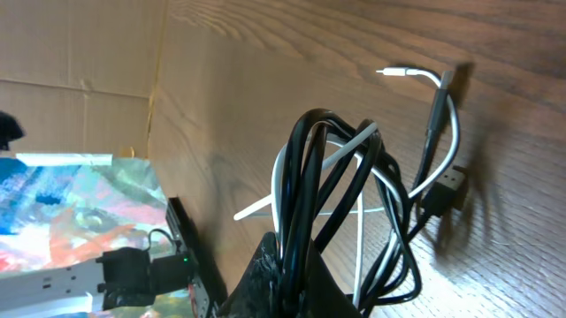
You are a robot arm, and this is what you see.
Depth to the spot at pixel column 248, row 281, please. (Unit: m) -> 0.066
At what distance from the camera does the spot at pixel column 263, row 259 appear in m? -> 0.076
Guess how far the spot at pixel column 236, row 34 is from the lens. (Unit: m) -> 0.452
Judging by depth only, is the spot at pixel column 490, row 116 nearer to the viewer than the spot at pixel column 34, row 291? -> Yep.
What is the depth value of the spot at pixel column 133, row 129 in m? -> 0.917
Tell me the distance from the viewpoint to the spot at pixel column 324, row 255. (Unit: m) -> 0.291
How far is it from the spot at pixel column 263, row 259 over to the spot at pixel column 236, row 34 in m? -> 0.442
